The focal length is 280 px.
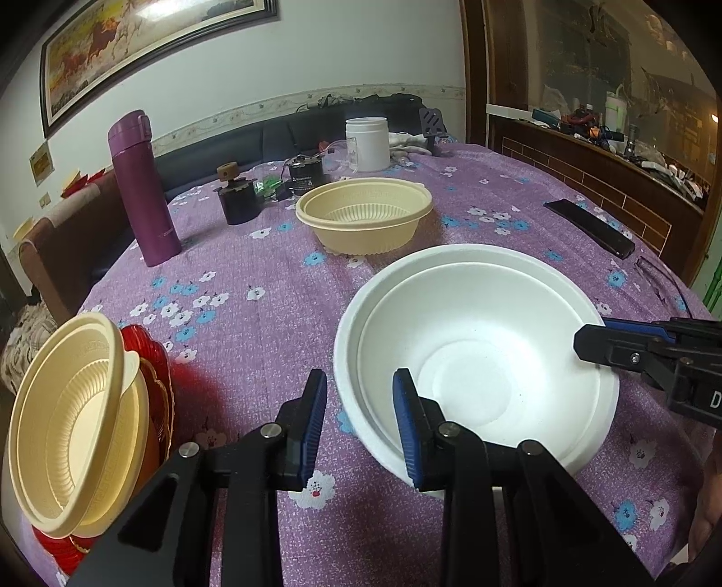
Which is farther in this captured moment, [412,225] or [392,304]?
[412,225]

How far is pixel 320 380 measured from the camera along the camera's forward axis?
110mm

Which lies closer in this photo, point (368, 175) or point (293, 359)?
point (293, 359)

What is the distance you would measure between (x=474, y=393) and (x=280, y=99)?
1.802 meters

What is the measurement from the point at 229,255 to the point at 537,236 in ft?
1.282

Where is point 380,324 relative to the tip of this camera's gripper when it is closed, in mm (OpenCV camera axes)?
(12, -23, 27)

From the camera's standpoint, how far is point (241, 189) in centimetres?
36.1

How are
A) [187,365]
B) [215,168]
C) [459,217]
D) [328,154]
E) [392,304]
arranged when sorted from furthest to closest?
[215,168] → [328,154] → [459,217] → [187,365] → [392,304]

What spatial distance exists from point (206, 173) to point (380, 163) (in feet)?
4.050

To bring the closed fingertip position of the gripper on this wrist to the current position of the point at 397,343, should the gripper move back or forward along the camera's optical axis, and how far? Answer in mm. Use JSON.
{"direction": "forward", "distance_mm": 33}

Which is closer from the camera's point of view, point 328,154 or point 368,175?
point 328,154

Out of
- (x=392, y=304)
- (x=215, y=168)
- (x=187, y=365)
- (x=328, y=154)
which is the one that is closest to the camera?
(x=392, y=304)

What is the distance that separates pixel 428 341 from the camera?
174mm

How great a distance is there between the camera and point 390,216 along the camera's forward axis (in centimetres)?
33.5

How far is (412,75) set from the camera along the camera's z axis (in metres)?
1.325

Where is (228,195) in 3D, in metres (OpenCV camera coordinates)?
(-0.197, -0.162, 0.358)

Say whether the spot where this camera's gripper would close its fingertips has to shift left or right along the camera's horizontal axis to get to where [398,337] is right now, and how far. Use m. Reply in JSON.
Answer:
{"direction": "right", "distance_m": 0.023}

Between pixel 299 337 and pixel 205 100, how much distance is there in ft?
5.955

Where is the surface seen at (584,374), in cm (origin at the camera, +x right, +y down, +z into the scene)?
(12.6, 4.0, 11.5)

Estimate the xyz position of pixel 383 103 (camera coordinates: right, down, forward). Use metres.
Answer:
(0.134, -1.169, 1.309)

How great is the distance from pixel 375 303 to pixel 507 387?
0.100m

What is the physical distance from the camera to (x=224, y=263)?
0.302 m

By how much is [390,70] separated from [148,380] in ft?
6.372

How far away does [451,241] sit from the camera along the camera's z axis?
0.913 ft

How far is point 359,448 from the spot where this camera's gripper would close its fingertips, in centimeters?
4.8

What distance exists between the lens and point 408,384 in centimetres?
10.5

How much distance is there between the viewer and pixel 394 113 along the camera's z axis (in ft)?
4.307
